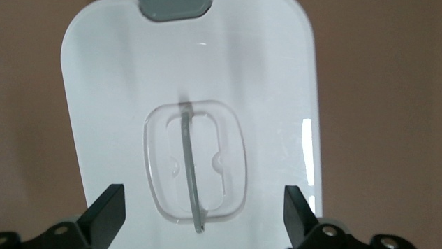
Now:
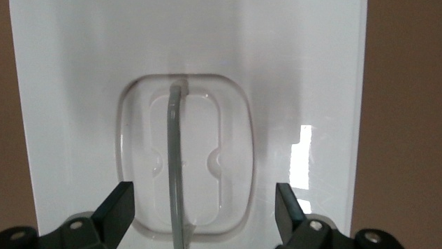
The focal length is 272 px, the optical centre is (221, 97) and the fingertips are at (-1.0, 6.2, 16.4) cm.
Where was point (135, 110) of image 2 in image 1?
[156, 130]
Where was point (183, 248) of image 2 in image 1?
[200, 225]
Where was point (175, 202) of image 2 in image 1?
[192, 194]
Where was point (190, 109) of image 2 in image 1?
[196, 126]
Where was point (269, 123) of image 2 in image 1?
[253, 131]
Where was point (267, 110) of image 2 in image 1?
[250, 122]
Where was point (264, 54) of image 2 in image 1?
[244, 83]
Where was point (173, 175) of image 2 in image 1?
[189, 175]
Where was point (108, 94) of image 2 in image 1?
[136, 120]
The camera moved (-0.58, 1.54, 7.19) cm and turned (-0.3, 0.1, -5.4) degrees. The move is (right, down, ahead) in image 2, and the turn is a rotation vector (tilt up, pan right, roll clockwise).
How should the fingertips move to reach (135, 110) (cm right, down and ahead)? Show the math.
Same point in image 1: (156, 130)
Lens distortion: small
Corrected for the turn = (156, 130) rotated by (0.3, -0.1, 5.4) degrees = (153, 122)
Shift in x = 153 - 135 = 18 px
Pixels from centre = 153 - 221 = -68 px
Depth = (focal length * move right - pixels from centre * move ahead) / shift = (272 * (-0.58) - (-68) * 7.19) / 18 = (-157.76 - (-488.92)) / 18 = 331.16 / 18 = 18.4 cm
Right of the camera = (x - centre x) * depth / focal length = (135 - 221) * 18.4 / 272 = -5.8 cm
Down from the camera = (y - centre y) * depth / focal length = (110 - 97) * 18.4 / 272 = 0.9 cm
From the fingertips = (right, down, depth) - fingertips = (-5.8, 0.9, 18.4) - (-1.0, 6.2, 16.4) = (-4.8, -5.3, 2.0) cm
Is that point where the fingertips would close? no
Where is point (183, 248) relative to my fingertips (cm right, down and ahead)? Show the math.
Same point in image 1: (200, 225)
Lens distortion: small
Corrected for the turn = (200, 225) rotated by (0.3, -0.1, 5.4) degrees = (188, 221)
Shift in y = 221 - 248 = -27 px
Pixels from centre = 221 - 97 = 124 px
Depth = (focal length * move down - pixels from centre * move ahead) / shift = (272 * 1.54 - 124 * 7.19) / (-27) = (418.88 - 891.56) / (-27) = -472.68 / (-27) = 17.5 cm
Right of the camera = (x - centre x) * depth / focal length = (183 - 221) * 17.5 / 272 = -2.4 cm
Down from the camera = (y - centre y) * depth / focal length = (248 - 97) * 17.5 / 272 = 9.7 cm
From the fingertips = (right, down, depth) - fingertips = (-2.4, 9.7, 17.5) - (-1.0, 6.2, 16.4) = (-1.4, 3.5, 1.1) cm
Is that point where the fingertips would close? no
